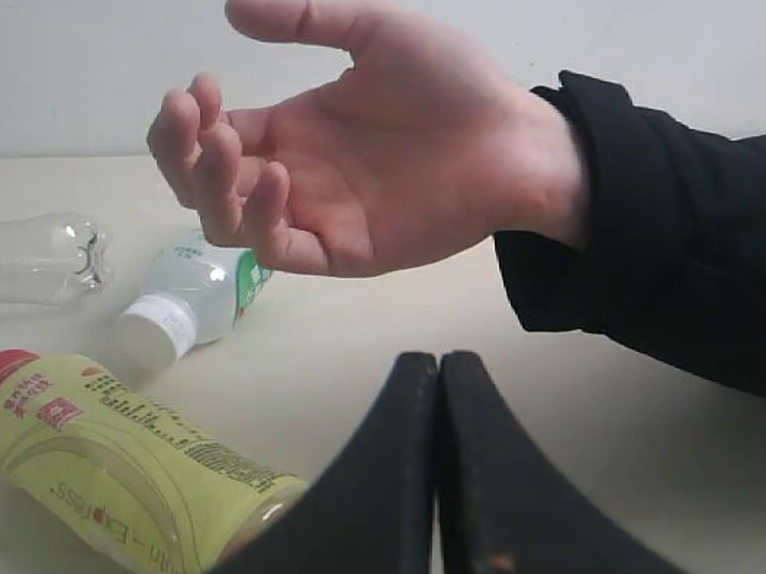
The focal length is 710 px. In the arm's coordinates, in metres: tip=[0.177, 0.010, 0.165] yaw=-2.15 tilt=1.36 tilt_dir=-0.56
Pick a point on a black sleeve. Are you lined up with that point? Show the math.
Black sleeve: at (698, 248)
Going straight down, the gripper lands: below the image
Offset right in the image ≈ 0.093 m
Offset up in the image ≈ 0.123 m
Image right, in the arm's axes = (cos(yaw), sin(yaw)) = (cos(-2.15), sin(-2.15)) = (-0.547, -0.837)
Image up, in the arm's axes = (-sin(yaw), cos(yaw)) = (0.837, -0.547)
Move = offset right · image right + offset up · image up = 0.093 · (-0.547, -0.837) + 0.123 · (0.837, -0.547) = (0.052, -0.145) m
New position = tip + move = (0.177, 0.010) + (0.052, -0.145) = (0.229, -0.135) m
Length of the move = √(0.052² + (-0.145)²) = 0.154 m
Lined up (within 0.02 m)? 0.154 ≥ 0.02, so no
